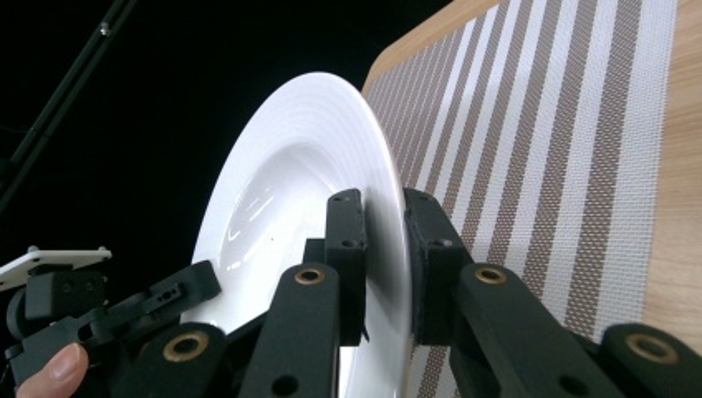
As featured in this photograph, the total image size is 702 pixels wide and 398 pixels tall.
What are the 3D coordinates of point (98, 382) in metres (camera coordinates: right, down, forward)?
(-0.157, 0.114, 0.222)

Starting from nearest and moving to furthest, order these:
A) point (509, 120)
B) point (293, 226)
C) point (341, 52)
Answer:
1. point (293, 226)
2. point (509, 120)
3. point (341, 52)

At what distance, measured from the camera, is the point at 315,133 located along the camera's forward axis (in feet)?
0.526

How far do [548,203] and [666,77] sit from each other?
2.84 inches

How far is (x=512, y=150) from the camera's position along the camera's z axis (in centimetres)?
21.1

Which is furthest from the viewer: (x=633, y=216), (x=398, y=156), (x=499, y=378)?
(x=398, y=156)

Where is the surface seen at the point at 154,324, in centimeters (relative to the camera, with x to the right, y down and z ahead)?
(-12.5, 8.0, 22.9)

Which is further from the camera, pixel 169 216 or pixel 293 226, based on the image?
pixel 169 216

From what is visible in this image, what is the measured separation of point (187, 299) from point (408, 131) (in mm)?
217

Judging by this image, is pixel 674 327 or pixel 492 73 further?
pixel 492 73

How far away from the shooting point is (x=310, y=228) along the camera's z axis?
18.4 cm

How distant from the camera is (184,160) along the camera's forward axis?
0.958m

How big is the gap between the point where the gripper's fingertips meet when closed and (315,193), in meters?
0.072

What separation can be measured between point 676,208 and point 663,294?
3.4 centimetres

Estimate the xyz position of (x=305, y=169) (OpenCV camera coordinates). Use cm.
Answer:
(-2.2, -1.4, 18.0)

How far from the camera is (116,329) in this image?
0.701ft

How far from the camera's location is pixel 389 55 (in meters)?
0.432

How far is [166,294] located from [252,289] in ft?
0.181

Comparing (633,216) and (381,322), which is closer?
(381,322)

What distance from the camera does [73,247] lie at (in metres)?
0.863

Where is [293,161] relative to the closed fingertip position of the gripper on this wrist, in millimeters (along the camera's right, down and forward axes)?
(-38, -25, 72)

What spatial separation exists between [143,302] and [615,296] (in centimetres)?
24.1

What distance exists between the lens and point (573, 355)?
5.0 cm

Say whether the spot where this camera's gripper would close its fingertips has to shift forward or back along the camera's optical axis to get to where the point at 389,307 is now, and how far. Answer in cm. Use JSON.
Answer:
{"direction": "back", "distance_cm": 3.2}

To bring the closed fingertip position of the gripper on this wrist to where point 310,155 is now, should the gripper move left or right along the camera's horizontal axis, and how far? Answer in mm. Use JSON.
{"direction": "left", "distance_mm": 28}

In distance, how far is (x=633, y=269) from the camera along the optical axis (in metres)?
0.137

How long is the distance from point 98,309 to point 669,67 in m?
0.315
